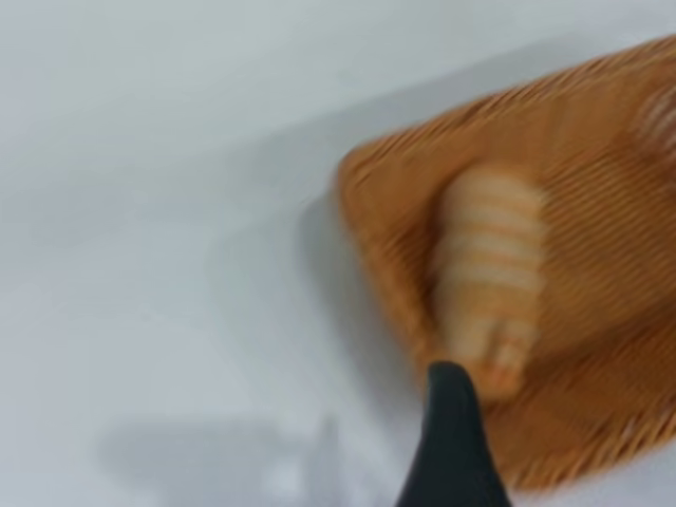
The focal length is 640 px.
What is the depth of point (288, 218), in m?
0.42
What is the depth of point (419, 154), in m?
0.37
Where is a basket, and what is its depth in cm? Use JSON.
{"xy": [602, 316], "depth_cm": 42.6}
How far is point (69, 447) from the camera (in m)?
0.36
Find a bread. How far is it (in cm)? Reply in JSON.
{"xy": [489, 269], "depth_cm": 37.5}
